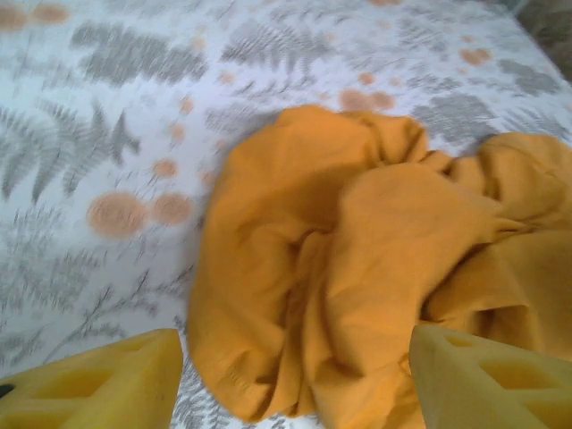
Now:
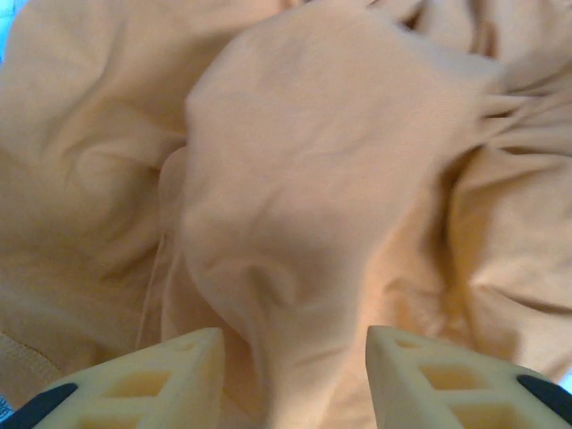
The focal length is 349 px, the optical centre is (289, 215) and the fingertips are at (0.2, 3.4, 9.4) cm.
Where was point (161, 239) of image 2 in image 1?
[296, 286]
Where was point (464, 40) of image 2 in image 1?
[480, 186]
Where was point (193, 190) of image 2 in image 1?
[340, 246]
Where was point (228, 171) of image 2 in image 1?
[358, 238]
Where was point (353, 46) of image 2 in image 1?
[423, 186]
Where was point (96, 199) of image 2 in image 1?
[262, 257]
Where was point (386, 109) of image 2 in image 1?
[441, 219]
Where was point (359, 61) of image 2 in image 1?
[426, 193]
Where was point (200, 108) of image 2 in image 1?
[345, 205]
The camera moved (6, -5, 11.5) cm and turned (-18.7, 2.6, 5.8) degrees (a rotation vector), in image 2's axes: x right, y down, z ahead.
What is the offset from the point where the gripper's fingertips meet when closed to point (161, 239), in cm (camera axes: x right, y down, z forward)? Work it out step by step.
In image 1: (296, 286)
Lens distortion: small
With the camera's turn undone = (296, 286) rotated by (18.7, -2.6, -5.8) degrees = (281, 171)
Parallax in x = 281 - 161 = 120 px
Pixels from centre = 281 - 289 = -8 px
Depth = (focal length * move right - pixels from centre * move ahead) / parallax = (349 * 6 - (-8) * 11.5) / 120 = (2094 - (-92)) / 120 = 2186 / 120 = 18.2 cm
Right of the camera = (x - centre x) * depth / focal length = (161 - 289) * 18.2 / 349 = -6.7 cm
Down from the camera = (y - centre y) * depth / focal length = (239 - 215) * 18.2 / 349 = 1.3 cm
From the fingertips = (right, down, depth) - fingertips = (-6.7, 1.3, 18.2) - (0.2, 3.4, 9.4) = (-6.9, -2.1, 8.8) cm
Between the fingers? no
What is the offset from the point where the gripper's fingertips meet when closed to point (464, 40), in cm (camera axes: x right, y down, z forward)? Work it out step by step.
In image 1: (480, 186)
Lens distortion: small
With the camera's turn undone = (480, 186) rotated by (18.7, -2.6, -5.8) degrees = (466, 45)
Parallax in y = 45 - 40 = 5 px, too small to triangulate
Estimated depth ~ 23.3 cm
Right of the camera ~ 11.8 cm
Down from the camera ~ -11.8 cm
From the fingertips = (right, down, depth) - fingertips = (11.8, -11.8, 23.3) - (0.2, 3.4, 9.4) = (11.6, -15.2, 13.9) cm
Between the fingers? no
